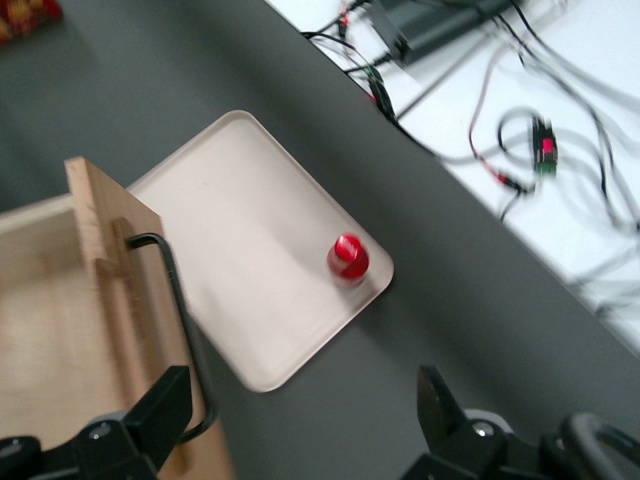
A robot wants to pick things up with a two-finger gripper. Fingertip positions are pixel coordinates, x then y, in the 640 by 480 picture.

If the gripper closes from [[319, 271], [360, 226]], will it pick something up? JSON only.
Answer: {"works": true}

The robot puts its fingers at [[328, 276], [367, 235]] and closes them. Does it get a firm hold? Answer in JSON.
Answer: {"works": true}

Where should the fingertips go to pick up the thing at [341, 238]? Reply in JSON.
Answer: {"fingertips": [[324, 255], [375, 263]]}

